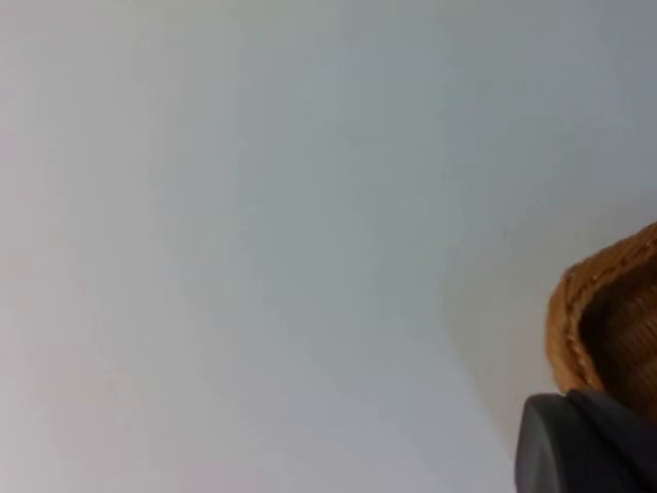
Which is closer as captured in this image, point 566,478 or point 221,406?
point 566,478

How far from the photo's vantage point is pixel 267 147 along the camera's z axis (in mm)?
408

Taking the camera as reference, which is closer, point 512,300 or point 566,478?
point 566,478

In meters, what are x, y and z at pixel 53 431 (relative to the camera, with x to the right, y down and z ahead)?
(-0.156, 0.098, 0.357)

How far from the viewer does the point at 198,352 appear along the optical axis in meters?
0.375

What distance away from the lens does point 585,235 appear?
0.421 metres

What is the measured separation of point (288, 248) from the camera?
0.395 metres

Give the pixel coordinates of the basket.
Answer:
(601,312)

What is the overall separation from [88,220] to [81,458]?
138 millimetres

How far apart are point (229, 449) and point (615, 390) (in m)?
0.228

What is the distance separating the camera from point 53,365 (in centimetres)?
36.4

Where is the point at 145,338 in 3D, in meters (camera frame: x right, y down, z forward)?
(-0.110, 0.048, 0.373)

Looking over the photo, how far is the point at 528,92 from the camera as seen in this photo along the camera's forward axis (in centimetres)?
44.4

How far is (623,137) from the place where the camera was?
1.460ft

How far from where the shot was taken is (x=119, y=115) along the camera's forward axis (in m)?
0.400

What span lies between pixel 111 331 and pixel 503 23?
339 mm

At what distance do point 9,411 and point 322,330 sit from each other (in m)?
0.182
